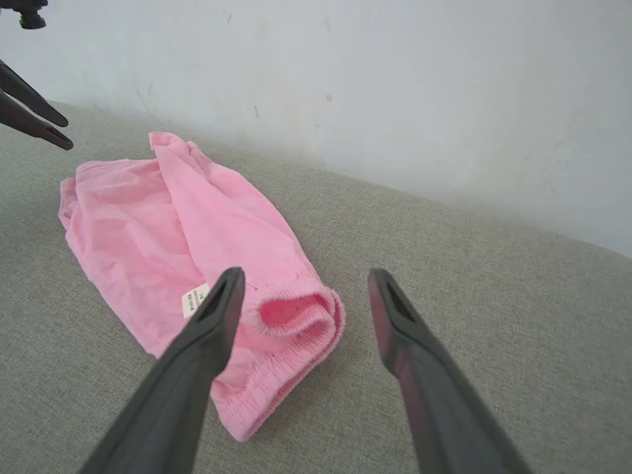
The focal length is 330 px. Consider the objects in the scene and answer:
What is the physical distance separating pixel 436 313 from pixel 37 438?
0.29 m

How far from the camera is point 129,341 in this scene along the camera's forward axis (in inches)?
9.07

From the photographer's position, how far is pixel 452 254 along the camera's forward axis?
0.32 meters

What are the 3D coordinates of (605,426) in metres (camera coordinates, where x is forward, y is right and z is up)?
(0.215, 0.197, -0.129)

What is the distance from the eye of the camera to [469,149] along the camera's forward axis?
421mm

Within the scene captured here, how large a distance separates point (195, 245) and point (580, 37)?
39.8 cm

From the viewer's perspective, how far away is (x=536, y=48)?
1.033 feet

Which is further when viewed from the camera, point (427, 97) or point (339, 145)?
point (339, 145)

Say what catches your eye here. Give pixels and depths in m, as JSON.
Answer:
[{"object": "white wall", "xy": [414, 79], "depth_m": 0.381}, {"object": "garment", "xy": [164, 230], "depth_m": 0.288}]

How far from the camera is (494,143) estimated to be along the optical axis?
40.4 cm

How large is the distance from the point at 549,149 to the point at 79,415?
1.693ft

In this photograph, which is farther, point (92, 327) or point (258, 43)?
point (258, 43)

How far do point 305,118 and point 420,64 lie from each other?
176mm

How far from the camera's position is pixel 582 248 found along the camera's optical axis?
0.35 metres

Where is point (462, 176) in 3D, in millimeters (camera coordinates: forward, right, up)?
(454, 203, 85)

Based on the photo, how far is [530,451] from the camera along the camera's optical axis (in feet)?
0.66

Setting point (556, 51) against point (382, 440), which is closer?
point (382, 440)

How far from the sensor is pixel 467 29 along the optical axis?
0.33 m
